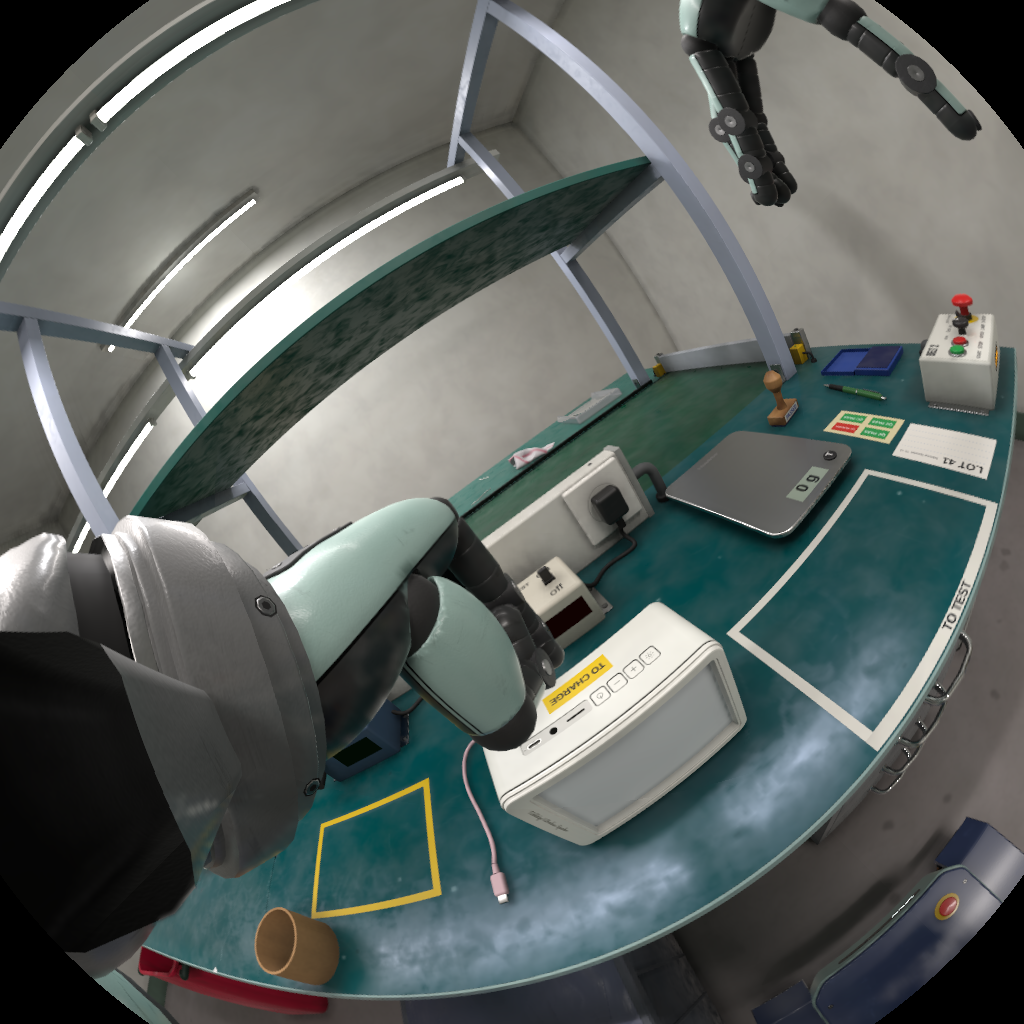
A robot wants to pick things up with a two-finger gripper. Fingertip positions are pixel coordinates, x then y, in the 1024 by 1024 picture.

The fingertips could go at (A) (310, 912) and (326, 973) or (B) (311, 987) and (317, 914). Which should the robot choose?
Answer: B

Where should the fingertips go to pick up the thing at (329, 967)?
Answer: [[312, 988], [318, 914]]

